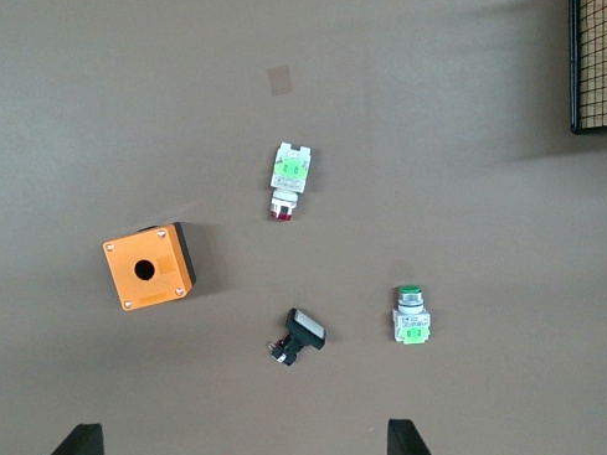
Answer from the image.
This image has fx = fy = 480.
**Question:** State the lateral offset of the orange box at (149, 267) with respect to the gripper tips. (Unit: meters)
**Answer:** Left: 0.131 meters

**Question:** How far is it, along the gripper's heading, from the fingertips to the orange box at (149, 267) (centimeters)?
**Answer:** 35.8 centimeters

